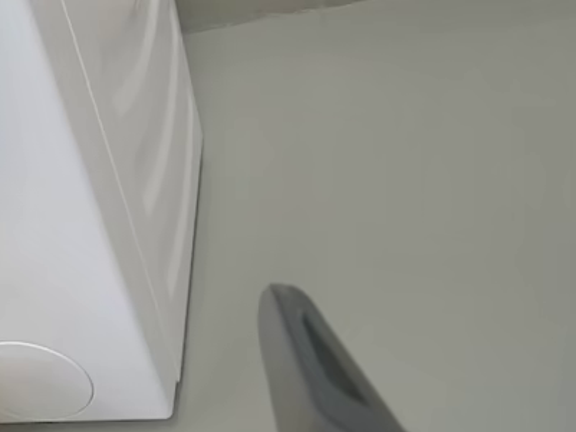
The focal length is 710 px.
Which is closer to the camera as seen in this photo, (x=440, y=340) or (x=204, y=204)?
(x=440, y=340)

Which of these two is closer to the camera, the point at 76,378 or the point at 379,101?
the point at 76,378

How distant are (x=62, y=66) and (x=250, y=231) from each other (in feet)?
1.295

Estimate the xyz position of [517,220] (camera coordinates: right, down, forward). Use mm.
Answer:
(201, 3, 713)

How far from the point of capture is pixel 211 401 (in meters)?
0.588

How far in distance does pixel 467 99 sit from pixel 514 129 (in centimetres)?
7.9

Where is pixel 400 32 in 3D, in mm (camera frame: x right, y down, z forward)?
(146, -249, 1010)

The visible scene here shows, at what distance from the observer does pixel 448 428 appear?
0.554 m

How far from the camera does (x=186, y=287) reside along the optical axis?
65.7 cm

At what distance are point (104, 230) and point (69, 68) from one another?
10.4cm

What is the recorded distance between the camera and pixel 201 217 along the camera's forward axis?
0.763m

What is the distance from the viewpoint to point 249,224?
0.750 metres

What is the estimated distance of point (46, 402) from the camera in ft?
1.772

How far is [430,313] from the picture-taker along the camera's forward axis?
2.094ft

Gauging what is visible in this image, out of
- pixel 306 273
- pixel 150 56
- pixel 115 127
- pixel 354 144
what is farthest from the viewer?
pixel 354 144

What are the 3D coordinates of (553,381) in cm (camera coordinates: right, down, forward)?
(18.5, 11.8, 57.6)

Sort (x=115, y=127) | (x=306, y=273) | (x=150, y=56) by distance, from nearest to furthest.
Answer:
(x=115, y=127) < (x=150, y=56) < (x=306, y=273)

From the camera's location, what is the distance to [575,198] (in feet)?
2.378

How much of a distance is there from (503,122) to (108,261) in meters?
0.530

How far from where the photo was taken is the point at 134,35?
21.00 inches

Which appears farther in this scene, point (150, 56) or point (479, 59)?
point (479, 59)

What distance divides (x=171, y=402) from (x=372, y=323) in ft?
0.610

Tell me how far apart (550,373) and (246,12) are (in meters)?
0.687
